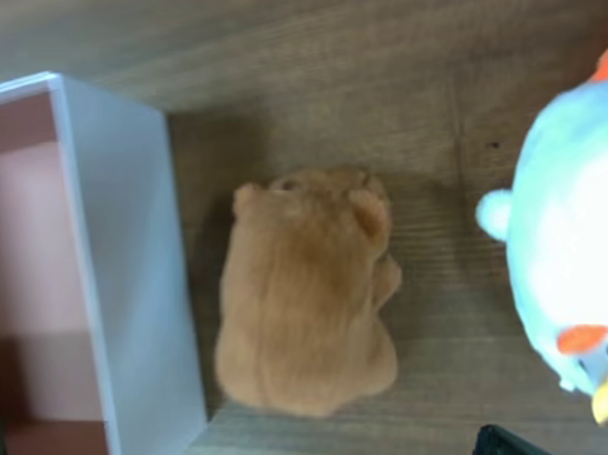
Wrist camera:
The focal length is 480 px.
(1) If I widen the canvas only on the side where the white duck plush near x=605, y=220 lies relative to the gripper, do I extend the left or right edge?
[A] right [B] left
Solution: A
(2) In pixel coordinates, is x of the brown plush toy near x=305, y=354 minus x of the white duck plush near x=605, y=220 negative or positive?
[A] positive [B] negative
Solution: B
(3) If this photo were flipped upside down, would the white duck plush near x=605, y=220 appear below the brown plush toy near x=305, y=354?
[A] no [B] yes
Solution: B
